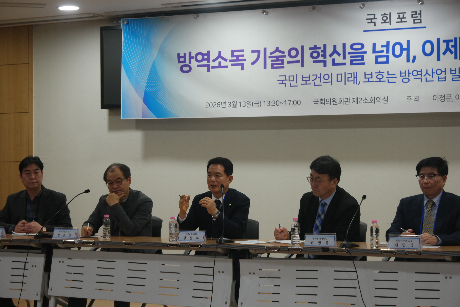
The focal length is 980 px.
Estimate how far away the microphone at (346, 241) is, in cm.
627.4
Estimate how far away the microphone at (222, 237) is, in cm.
667.8
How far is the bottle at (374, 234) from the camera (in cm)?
604.9
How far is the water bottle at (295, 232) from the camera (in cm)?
634.7
